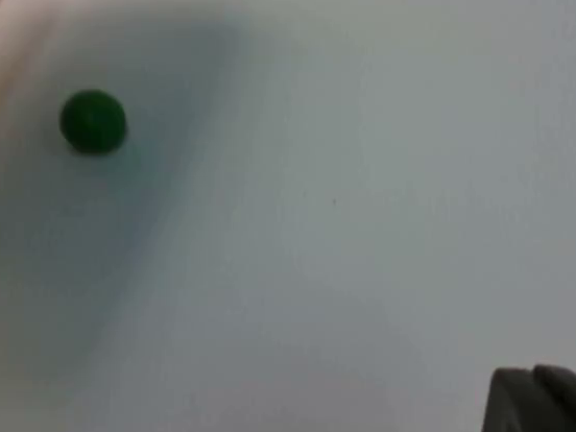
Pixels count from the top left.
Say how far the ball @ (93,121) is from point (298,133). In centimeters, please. 14.0 cm
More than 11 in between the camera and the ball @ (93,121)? yes
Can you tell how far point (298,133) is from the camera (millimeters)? 456 mm
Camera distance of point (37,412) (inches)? 14.7 in
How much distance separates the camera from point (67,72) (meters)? 0.507 m
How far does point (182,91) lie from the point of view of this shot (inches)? 19.1 in
